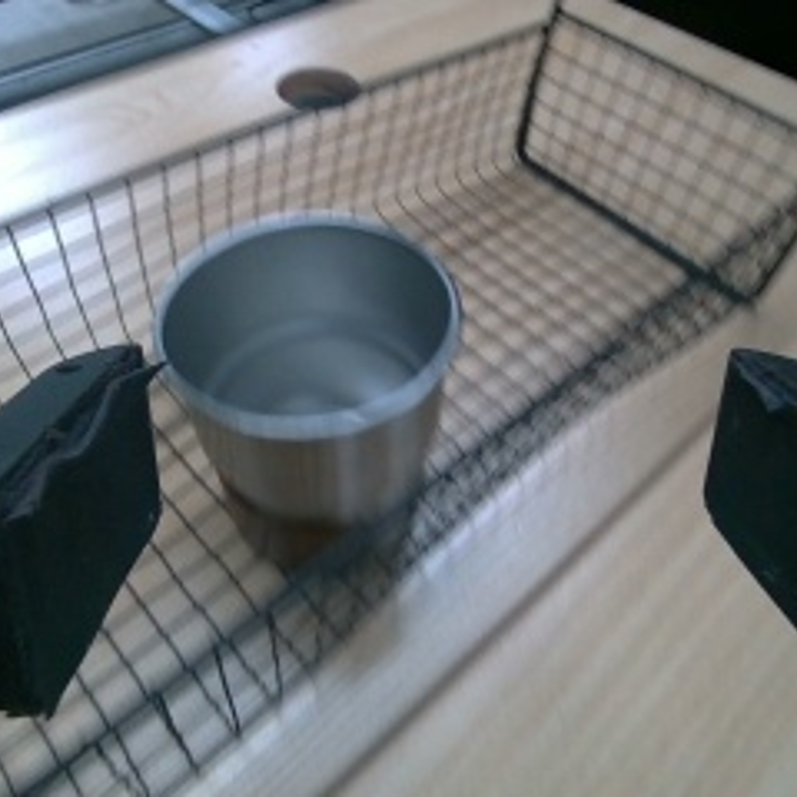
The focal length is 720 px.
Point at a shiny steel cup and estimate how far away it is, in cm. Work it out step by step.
Location: (307, 327)
Endpoints: (259, 223), (395, 508)
Size in the image = √((395 − 259)² + (508 − 223)²) = 316 px
Real size ≈ 9.2 cm
Distance = focal length × real size ÷ size in the image = 720 × 9.2 ÷ 316 = 21.0 cm
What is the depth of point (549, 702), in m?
0.212
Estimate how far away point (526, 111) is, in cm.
36.3
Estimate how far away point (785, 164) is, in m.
0.398
